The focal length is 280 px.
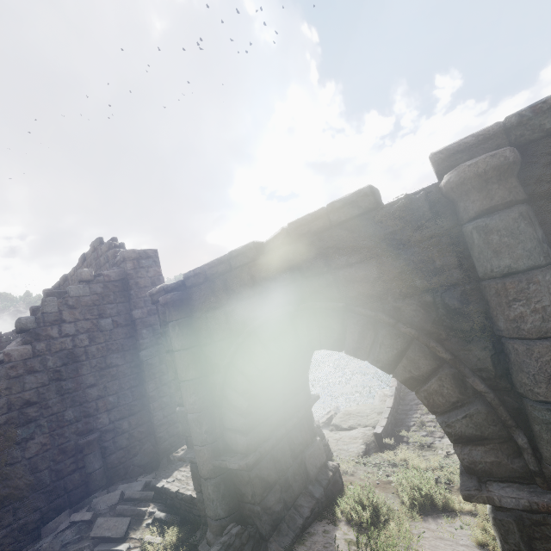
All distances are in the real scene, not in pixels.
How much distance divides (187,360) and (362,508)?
4980 millimetres

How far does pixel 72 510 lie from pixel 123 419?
228 centimetres

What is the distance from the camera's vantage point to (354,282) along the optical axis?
3896mm

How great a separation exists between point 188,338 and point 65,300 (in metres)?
5.55

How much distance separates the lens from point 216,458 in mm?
5402

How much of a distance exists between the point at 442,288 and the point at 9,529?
1058 centimetres

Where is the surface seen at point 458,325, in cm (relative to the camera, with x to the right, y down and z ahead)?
(214, 58, 323)

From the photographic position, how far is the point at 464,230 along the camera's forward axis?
3031mm

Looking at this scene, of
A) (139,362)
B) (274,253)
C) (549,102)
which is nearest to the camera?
(549,102)

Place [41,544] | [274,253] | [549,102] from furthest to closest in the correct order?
1. [41,544]
2. [274,253]
3. [549,102]

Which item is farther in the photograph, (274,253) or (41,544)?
(41,544)

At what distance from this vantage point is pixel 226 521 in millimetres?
5246

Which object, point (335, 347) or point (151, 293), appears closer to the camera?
point (335, 347)

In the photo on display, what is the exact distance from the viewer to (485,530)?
16.7 feet

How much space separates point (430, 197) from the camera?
332 centimetres

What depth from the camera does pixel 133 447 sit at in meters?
8.83

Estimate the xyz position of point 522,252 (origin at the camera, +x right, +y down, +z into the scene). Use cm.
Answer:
(237, -22, 265)

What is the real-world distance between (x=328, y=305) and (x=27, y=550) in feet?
29.8

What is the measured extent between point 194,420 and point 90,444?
491 cm

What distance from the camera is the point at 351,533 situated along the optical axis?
5.45 meters

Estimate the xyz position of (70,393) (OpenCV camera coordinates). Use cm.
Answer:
(-601, 347, 807)

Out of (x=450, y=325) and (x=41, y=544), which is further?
(x=41, y=544)

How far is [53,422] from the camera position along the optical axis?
7.65 meters
